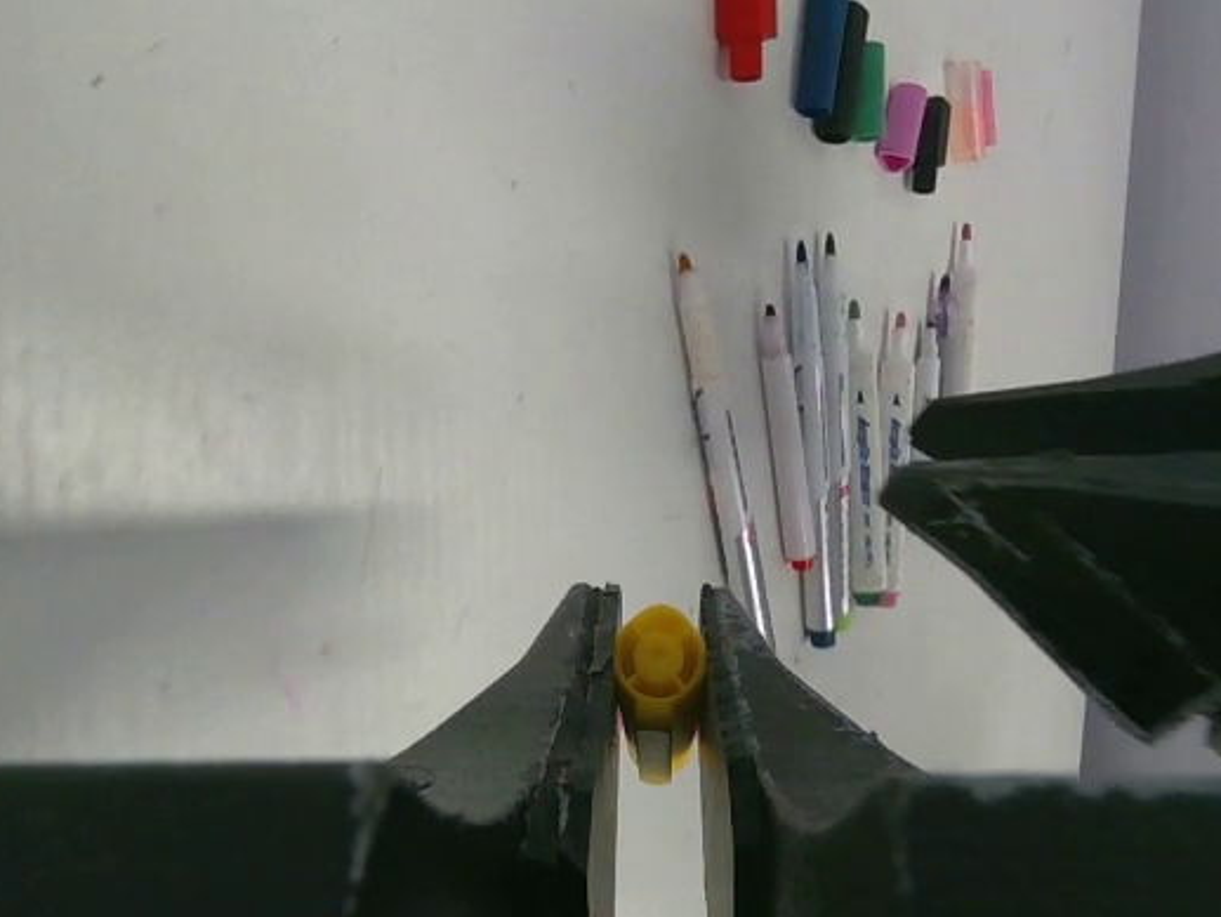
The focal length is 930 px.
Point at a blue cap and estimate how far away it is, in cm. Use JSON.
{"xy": [828, 1], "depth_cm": 27.6}
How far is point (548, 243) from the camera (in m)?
0.207
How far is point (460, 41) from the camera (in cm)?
18.3
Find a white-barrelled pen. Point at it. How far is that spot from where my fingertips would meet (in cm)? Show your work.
Where the fingertips would meet: at (664, 607), depth ≈ 14.9 cm
White-barrelled pen: at (786, 437), depth ≈ 28.4 cm
Ahead = object depth - fingertip depth = 28.4 - 14.9 = 13.5 cm
Right of the fingertips ≈ 3.7 cm
Down from the fingertips ≈ -3.6 cm
Straight-line distance = √(ahead² + right² + down²) = √(13.5² + 3.7² + (-3.6)²) = 14.5 cm
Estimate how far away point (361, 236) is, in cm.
16.9
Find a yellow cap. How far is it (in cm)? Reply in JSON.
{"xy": [658, 649], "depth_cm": 11.7}
